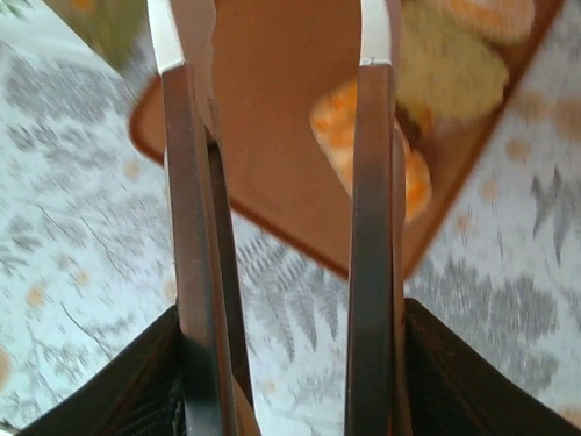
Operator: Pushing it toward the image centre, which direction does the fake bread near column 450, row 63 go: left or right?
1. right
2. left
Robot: 2. left
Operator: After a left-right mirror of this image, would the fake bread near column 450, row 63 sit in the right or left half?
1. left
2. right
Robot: 1. left
